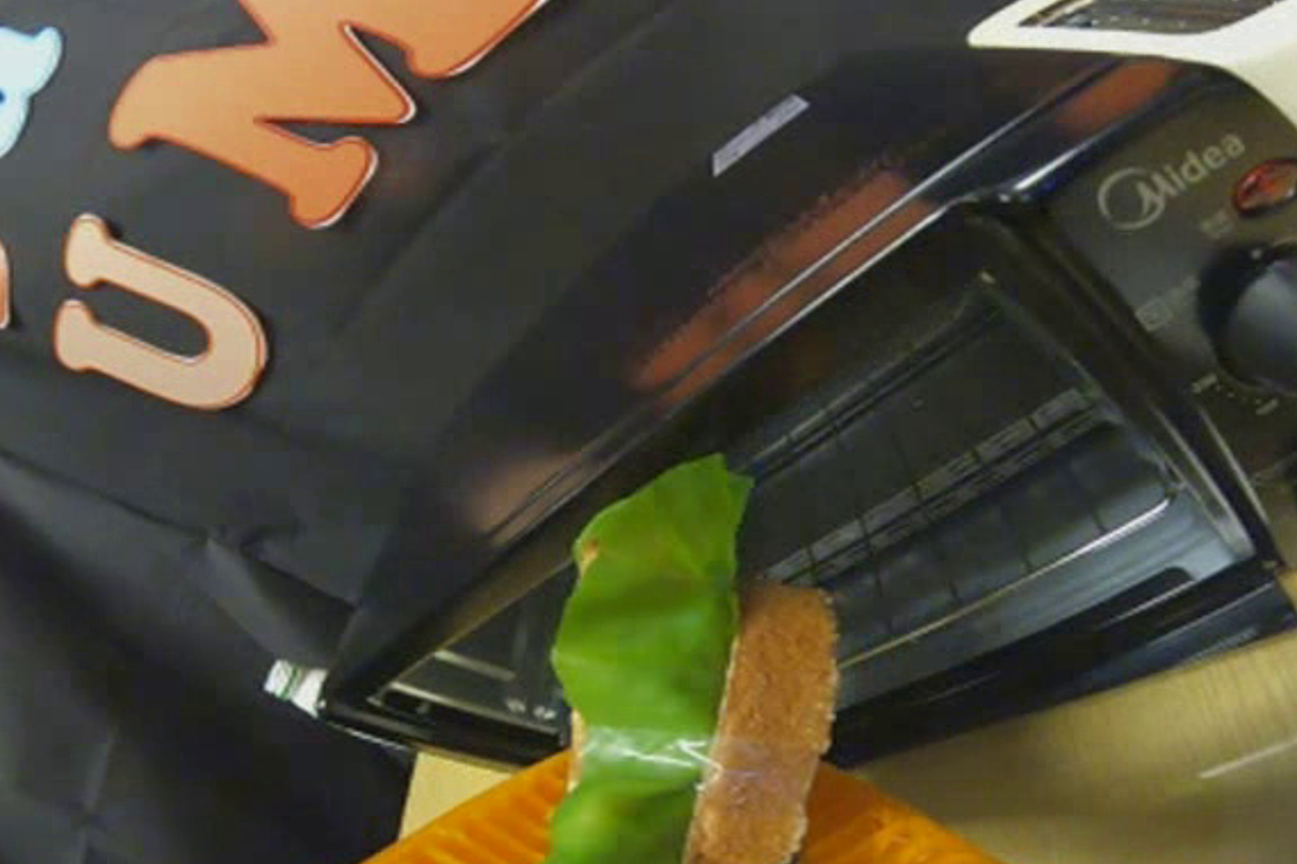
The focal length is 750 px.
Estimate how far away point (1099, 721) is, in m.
0.208
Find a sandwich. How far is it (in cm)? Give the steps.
Position in the image: (689, 644)
Endpoints: (571, 708), (828, 734)
Size in pixels = sqrt((828 - 571)^2 + (734 - 708)^2) = 258 px
True size ≈ 3.7 cm
Distance from the camera = focal length * true size / size in pixels = 750 * 3.7 / 258 = 10.8 cm
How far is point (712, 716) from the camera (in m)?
0.102
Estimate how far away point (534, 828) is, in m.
0.104
